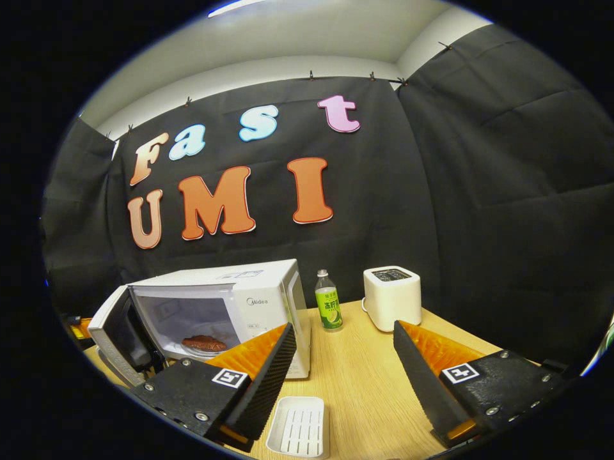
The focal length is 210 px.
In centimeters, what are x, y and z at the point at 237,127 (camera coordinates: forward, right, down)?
(87.1, -37.3, -58.2)

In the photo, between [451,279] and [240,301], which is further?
[451,279]

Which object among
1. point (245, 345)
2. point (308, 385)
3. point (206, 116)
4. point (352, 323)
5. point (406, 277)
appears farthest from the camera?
point (206, 116)

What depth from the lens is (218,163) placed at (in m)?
0.851

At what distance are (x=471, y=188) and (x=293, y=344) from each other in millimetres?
903

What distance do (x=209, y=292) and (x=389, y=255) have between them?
754 mm

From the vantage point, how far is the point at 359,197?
33.97 inches

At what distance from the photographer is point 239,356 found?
0.093 metres

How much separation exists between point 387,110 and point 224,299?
3.958 feet

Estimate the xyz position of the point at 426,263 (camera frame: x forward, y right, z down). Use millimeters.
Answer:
(833, 562, 183)

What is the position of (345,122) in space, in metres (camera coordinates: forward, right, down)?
(0.880, 0.168, -0.614)

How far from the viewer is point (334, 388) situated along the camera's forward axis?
0.263 metres

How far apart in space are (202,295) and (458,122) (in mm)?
1166

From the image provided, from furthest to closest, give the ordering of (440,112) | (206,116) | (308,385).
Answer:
1. (206,116)
2. (440,112)
3. (308,385)

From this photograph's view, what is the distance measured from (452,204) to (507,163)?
35.3 cm

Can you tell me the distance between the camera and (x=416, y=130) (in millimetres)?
892

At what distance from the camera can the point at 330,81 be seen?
908mm

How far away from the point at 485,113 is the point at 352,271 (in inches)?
39.82

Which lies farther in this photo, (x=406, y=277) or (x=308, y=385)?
(x=406, y=277)

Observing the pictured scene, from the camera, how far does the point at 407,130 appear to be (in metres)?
0.873

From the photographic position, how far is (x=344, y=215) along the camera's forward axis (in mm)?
860

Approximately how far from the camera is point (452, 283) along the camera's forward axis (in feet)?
2.421
